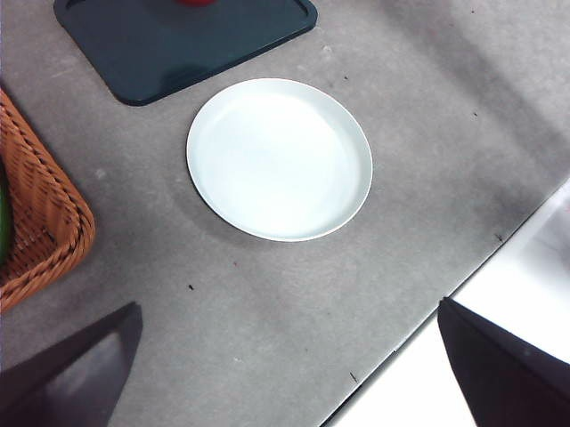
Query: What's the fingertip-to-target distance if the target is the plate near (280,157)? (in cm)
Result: 31.1 centimetres
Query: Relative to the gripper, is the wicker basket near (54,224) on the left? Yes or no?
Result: Yes
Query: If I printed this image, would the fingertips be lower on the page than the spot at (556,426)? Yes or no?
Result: No
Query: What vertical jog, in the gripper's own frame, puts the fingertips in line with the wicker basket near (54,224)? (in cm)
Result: Down by 5.0 centimetres
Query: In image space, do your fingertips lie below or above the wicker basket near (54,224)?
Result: Below
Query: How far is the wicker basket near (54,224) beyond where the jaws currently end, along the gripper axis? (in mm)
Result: 195 millimetres
